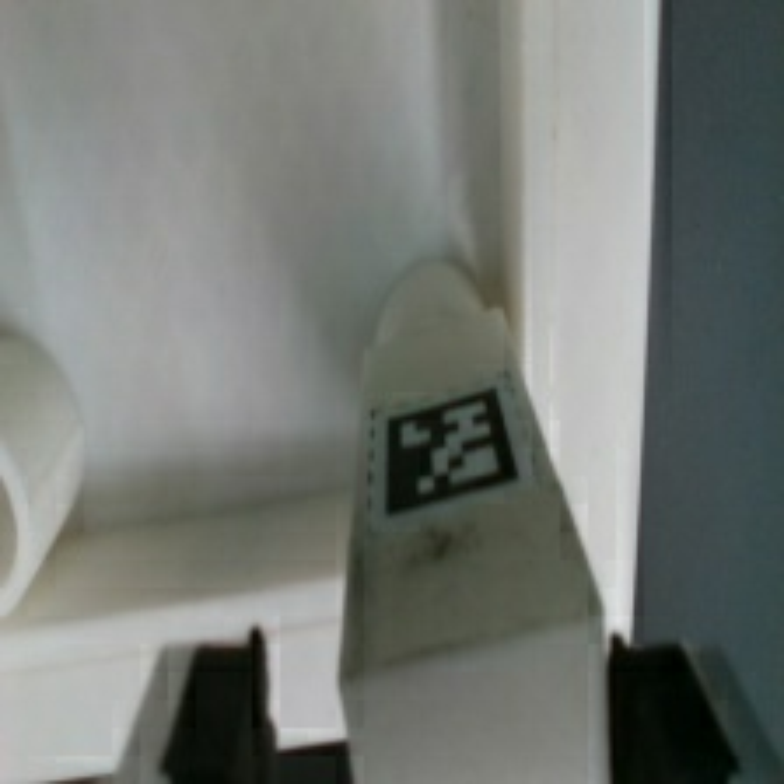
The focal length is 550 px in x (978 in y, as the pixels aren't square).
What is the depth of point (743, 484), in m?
0.164
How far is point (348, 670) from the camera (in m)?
0.067
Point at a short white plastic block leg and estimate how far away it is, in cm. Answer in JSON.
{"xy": [474, 642], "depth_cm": 6.6}
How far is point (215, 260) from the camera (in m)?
0.146
